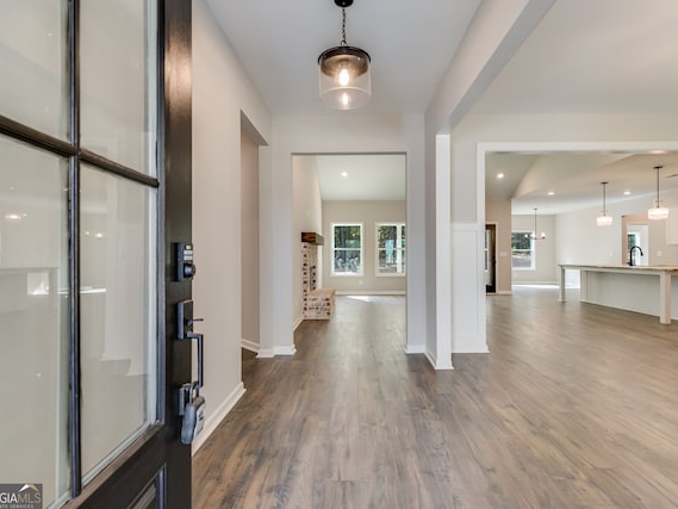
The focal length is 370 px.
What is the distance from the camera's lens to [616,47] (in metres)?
2.80

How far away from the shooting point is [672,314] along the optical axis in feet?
19.8

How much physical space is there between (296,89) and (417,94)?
1.17 metres

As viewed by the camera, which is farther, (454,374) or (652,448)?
(454,374)

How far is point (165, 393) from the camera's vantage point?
85 centimetres

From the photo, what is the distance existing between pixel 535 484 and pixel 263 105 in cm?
372

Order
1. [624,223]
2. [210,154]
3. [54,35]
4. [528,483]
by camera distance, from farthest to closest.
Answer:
[624,223] > [210,154] > [528,483] > [54,35]

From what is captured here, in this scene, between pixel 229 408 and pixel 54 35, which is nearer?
pixel 54 35

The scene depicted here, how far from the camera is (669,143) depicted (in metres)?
4.12

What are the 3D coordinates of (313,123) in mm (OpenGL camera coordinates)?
(-278, 1468, -4184)

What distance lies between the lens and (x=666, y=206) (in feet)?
29.6

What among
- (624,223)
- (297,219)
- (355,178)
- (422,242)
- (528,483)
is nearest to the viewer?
(528,483)

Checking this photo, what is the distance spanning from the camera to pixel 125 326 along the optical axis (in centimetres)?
82

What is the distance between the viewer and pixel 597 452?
204 centimetres

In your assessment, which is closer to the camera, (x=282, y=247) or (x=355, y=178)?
(x=282, y=247)

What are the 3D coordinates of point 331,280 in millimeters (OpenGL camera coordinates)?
(-195, -735, -10469)

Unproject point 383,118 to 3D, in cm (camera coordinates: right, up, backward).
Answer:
(49, 152, -415)

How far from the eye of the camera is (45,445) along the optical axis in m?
0.62

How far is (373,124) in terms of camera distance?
4.15 metres

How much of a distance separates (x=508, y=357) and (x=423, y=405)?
5.73 ft

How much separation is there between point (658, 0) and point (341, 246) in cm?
865

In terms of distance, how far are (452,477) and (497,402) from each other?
1.12 m

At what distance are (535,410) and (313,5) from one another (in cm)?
309
